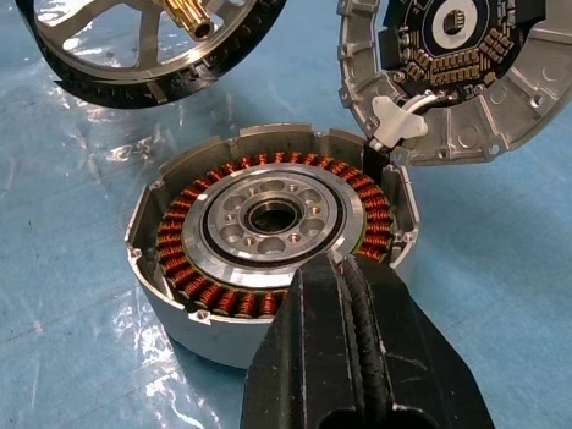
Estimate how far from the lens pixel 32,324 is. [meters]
Roughly 0.168 m.
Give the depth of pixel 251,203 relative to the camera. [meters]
Roughly 0.161 m.
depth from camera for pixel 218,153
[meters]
Roughly 0.182 m.
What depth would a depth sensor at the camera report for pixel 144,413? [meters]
Roughly 0.141 m.
